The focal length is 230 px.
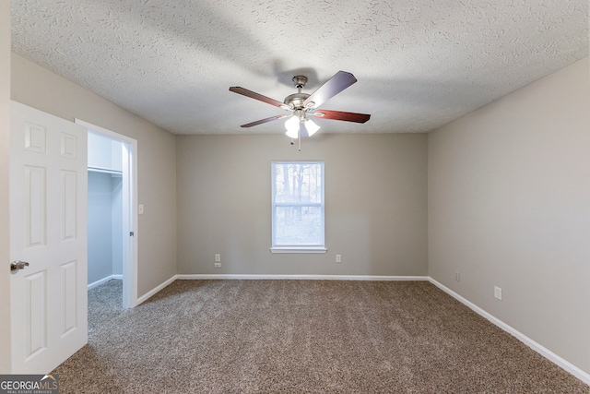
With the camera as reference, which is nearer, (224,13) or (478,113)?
(224,13)

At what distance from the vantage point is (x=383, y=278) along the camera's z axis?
146 inches

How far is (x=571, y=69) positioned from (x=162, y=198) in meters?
4.55

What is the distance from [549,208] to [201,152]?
420 centimetres

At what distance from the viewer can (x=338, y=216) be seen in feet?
12.4

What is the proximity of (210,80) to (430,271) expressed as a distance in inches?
158

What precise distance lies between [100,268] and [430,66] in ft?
16.5

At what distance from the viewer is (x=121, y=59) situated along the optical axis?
5.65 feet

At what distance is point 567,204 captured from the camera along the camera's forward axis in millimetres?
1801

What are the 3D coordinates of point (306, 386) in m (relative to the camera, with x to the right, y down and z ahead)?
(0.08, 1.36, 1.65)

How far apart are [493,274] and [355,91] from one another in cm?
243

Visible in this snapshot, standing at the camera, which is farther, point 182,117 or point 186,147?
point 186,147

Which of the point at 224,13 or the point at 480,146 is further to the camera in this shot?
the point at 480,146

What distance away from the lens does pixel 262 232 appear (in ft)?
12.5

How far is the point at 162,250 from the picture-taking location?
11.3ft

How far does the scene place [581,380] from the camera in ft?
5.57

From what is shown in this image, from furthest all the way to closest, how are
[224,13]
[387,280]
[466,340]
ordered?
[387,280] → [466,340] → [224,13]

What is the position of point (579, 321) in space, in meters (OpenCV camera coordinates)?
(2.14, 0.93, 1.73)

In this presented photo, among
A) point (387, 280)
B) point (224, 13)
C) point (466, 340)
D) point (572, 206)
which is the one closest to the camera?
point (224, 13)

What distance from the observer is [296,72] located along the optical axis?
1899mm

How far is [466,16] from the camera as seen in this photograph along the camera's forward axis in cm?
132

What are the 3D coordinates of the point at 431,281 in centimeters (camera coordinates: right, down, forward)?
(214, 133, 360)

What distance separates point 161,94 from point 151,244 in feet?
6.61
